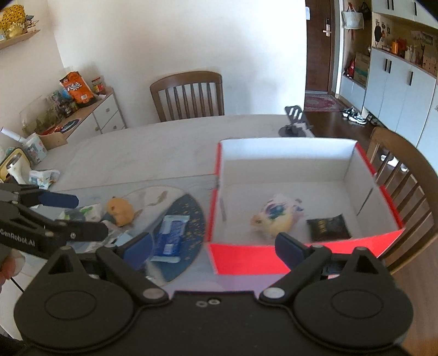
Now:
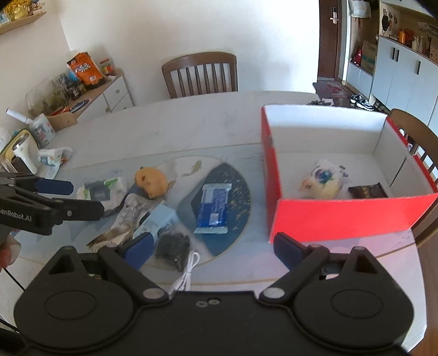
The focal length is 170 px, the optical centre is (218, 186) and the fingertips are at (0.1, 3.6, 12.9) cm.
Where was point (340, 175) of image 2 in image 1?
[294, 210]
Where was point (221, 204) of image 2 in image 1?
[176, 236]
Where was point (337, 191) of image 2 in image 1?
[289, 225]
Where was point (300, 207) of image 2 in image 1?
[228, 251]
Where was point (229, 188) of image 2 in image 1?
[187, 219]
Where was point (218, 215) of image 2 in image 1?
[172, 245]
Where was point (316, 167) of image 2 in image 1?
[269, 201]
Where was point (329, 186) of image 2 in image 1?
[279, 221]
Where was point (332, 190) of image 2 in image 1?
[283, 225]
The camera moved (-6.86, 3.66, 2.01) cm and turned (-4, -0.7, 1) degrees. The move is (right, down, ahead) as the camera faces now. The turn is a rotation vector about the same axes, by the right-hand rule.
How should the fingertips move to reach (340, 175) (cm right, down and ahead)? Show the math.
Same point in image 1: (294, 210)
Lens distortion: too large to triangulate
Depth ~ 21.3 cm
Right of the camera ~ 19.0 cm
Down from the camera ~ -1.6 cm
From the fingertips = (right, down, depth) - fingertips = (19.0, -1.6, 21.3) - (0.1, 3.6, 12.9) = (18.9, -5.2, 8.4) cm
Between the fingers? no
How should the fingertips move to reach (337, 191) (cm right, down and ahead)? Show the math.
Same point in image 1: (289, 225)
Lens distortion: too large to triangulate
Depth ~ 21.4 cm
Right of the camera ~ 18.3 cm
Down from the camera ~ 0.8 cm
From the fingertips = (right, down, depth) - fingertips = (18.3, 0.8, 21.4) - (0.1, 3.6, 12.9) = (18.2, -2.8, 8.5) cm
Between the fingers? no
